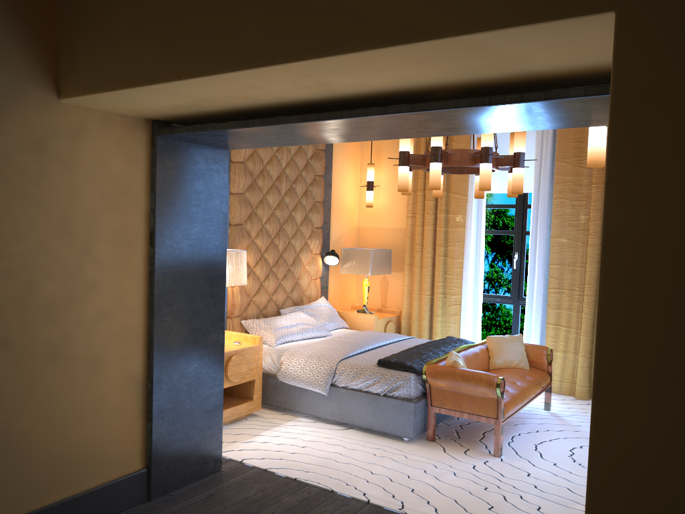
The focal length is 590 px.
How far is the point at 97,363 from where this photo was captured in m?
3.15

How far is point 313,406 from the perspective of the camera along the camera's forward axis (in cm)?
500

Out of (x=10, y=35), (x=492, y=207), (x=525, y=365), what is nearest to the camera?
(x=10, y=35)

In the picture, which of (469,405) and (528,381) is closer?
(469,405)

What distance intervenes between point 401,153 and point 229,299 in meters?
2.15

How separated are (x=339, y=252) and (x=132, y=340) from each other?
4.15m

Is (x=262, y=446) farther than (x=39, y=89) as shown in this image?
Yes

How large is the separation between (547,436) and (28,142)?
4232 millimetres

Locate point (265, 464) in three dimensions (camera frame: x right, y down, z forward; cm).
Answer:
(-52, 133, 405)

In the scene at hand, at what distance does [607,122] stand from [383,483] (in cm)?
252

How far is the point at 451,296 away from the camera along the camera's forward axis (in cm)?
678

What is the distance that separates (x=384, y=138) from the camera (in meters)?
3.16

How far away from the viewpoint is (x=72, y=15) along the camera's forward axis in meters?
2.81

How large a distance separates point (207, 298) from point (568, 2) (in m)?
2.74

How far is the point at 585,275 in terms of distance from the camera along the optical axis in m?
6.00

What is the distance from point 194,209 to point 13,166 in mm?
1085

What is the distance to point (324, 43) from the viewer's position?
204 cm

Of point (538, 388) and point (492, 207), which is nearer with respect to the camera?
point (538, 388)

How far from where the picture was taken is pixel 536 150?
20.6ft

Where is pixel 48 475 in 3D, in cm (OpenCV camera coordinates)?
(-146, 103, 295)

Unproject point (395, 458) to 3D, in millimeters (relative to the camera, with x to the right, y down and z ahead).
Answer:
(381, 1349, 4244)

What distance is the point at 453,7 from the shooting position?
178 centimetres

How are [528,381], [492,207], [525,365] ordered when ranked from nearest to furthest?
[528,381] → [525,365] → [492,207]
